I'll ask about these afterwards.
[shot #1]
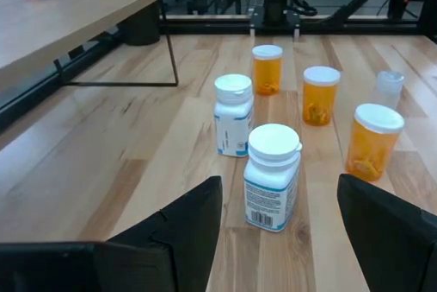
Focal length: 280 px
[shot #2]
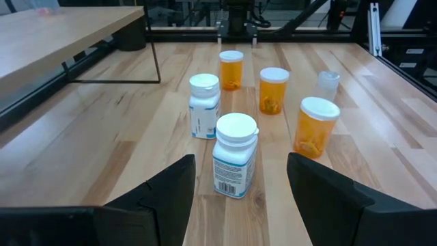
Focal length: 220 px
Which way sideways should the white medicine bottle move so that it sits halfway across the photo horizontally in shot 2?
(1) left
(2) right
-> (1)
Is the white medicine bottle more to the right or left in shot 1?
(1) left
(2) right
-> (2)
